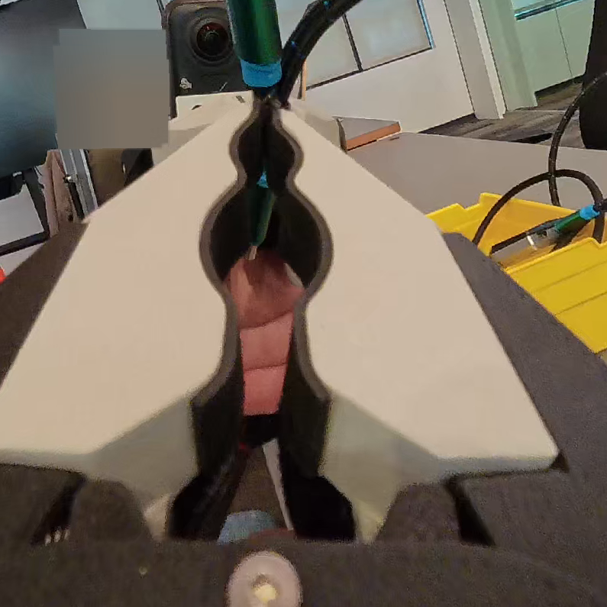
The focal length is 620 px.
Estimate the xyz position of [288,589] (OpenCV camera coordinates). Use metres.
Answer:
(-0.002, 0.022, 0.058)

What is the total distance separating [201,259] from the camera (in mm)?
89

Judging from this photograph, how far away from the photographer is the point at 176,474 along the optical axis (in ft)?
0.251

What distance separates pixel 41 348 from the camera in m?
0.076

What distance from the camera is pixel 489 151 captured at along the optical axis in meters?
1.347

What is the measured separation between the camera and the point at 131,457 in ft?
0.228

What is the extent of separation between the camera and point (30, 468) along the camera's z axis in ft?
0.216

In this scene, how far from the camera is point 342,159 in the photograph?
0.109 metres

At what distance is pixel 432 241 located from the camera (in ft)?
0.310

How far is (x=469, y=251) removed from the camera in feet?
0.307
